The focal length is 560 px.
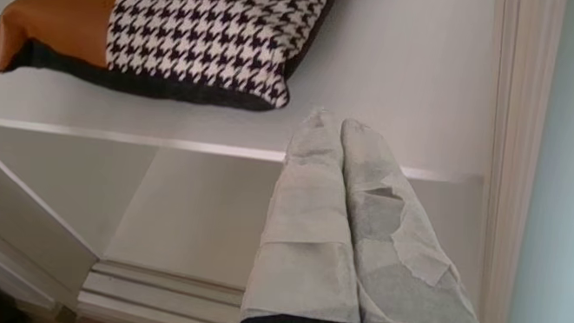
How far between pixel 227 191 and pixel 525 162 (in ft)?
2.823

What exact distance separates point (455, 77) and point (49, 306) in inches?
37.61

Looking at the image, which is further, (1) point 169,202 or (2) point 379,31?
(1) point 169,202

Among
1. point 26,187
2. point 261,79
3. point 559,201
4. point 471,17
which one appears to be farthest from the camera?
point 26,187

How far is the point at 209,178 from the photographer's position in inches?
47.98

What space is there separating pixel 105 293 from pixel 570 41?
1.049 m

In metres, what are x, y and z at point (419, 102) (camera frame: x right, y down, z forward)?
(0.145, -0.064, 0.609)

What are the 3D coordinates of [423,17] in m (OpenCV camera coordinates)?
(0.167, -0.175, 0.685)

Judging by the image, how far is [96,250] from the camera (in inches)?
45.29

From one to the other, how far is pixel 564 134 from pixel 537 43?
3.04 inches

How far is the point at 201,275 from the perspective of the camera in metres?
1.095

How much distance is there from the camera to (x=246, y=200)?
116.1cm

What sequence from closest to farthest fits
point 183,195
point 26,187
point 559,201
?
point 559,201 < point 26,187 < point 183,195

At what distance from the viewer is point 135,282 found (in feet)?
3.725

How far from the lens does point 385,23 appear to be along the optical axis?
694 mm

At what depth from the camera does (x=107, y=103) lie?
73.1 cm

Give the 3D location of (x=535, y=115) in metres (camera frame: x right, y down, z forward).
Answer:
(0.150, -0.028, 0.337)

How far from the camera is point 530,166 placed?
1.226 feet

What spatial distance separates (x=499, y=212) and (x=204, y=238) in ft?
2.591

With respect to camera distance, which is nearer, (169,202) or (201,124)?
(201,124)

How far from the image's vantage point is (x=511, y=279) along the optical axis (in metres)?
0.512

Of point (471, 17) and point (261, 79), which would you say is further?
point (471, 17)

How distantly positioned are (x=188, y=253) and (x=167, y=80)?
58.3 centimetres
